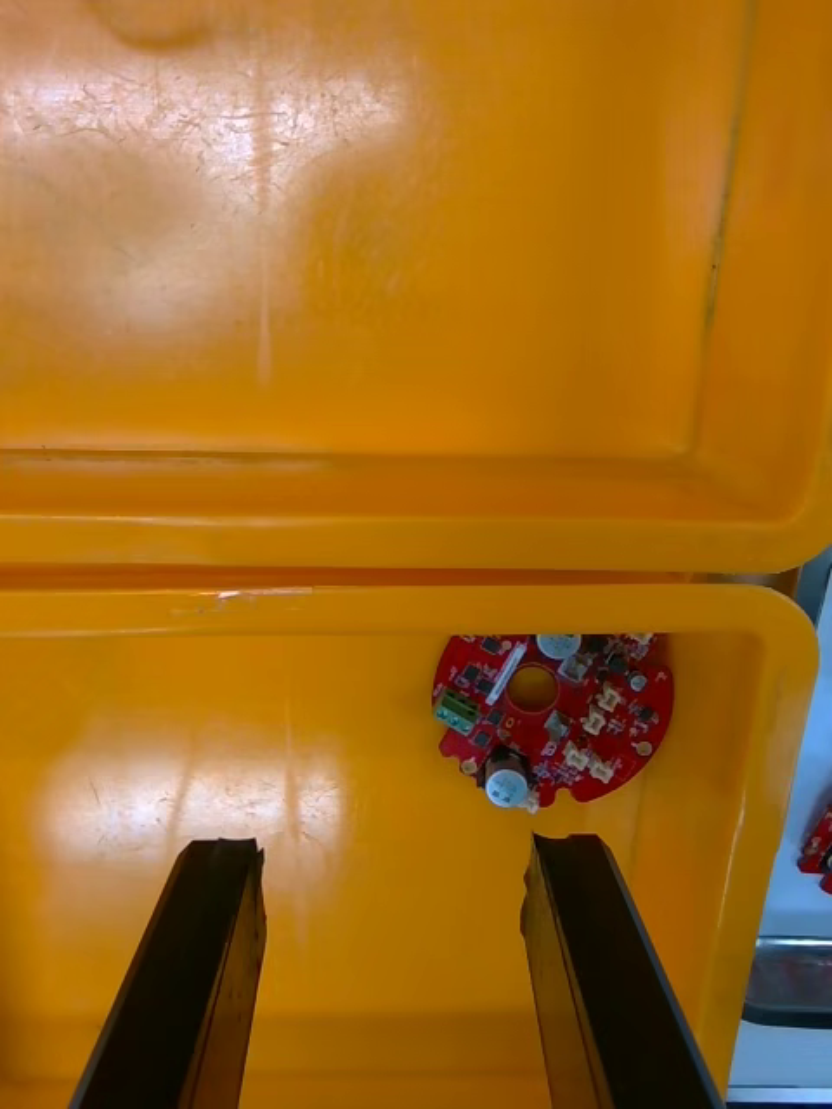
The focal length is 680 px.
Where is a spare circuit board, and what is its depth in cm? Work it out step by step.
Pixel: (552, 713)
Endpoints: (441, 723), (669, 723)
Size in the image = 669 - 441 = 228 px
Actual size ≈ 8.8 cm
Depth = focal length · actual size / size in the image = 680 · 8.8 / 228 = 26.2 cm
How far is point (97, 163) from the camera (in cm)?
21.5
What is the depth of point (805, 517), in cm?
18.6
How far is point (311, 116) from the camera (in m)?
0.21
